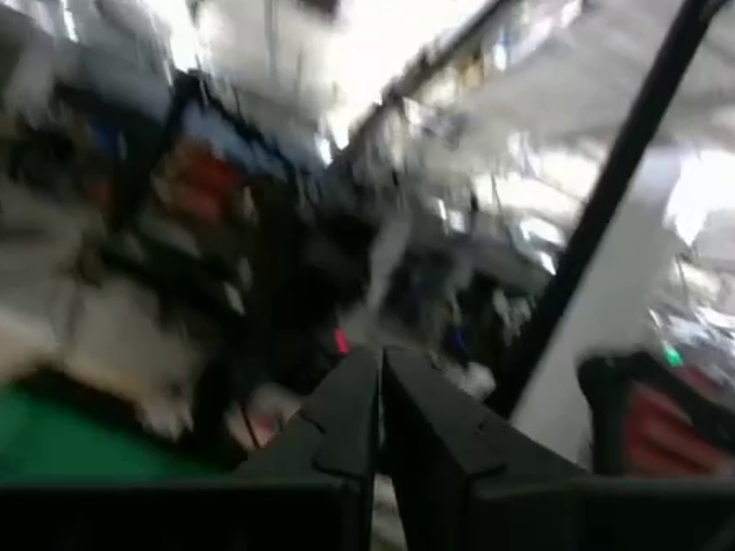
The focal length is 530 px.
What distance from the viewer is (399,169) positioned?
15.358 ft

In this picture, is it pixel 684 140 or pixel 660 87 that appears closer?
pixel 660 87

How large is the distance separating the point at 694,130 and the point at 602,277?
101.4 centimetres

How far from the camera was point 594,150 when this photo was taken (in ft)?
13.007

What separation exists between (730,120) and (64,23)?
4.568 meters

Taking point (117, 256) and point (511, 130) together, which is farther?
point (511, 130)

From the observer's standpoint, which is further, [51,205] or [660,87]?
[51,205]

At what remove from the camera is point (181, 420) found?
702mm

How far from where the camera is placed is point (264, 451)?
0.063 meters

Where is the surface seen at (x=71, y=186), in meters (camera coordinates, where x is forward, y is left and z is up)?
(4.160, 2.418, 0.730)

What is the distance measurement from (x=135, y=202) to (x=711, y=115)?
128.44 inches

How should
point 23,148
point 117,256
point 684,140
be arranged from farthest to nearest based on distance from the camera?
1. point 23,148
2. point 684,140
3. point 117,256

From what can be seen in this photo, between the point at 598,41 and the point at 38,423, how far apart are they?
3.267m

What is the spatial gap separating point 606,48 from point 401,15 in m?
1.228

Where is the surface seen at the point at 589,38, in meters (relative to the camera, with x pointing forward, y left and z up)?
(2.998, -1.220, 1.307)

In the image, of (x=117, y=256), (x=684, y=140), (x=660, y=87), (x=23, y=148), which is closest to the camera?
(x=660, y=87)

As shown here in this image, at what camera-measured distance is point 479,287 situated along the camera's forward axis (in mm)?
4736

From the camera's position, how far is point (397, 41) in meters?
3.631

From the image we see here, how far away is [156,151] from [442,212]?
12.537 ft

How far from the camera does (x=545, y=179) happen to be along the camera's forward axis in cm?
460.3

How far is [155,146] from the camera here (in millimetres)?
1093

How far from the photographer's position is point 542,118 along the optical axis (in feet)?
12.805

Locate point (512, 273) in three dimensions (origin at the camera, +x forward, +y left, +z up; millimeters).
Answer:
(4724, -1255, 21)
